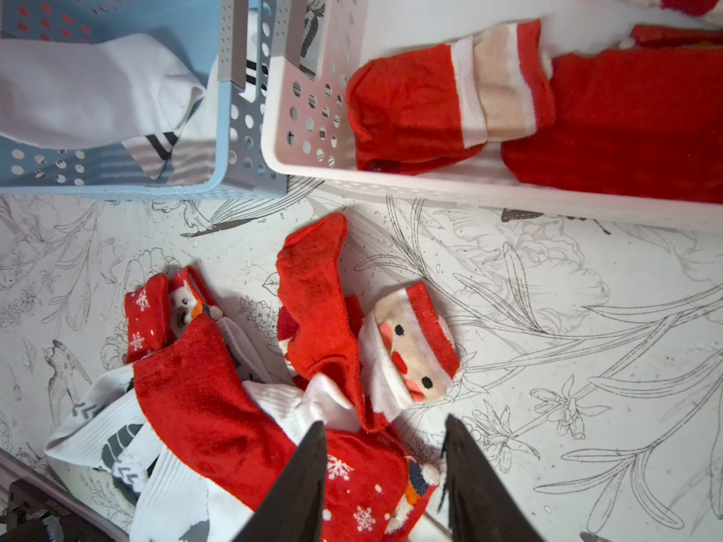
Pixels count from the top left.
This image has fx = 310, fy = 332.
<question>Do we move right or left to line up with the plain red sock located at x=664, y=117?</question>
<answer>Pretty sure it's right.</answer>
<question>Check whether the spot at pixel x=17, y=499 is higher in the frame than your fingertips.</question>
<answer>No.</answer>
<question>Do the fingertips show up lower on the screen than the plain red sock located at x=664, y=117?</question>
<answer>Yes.</answer>
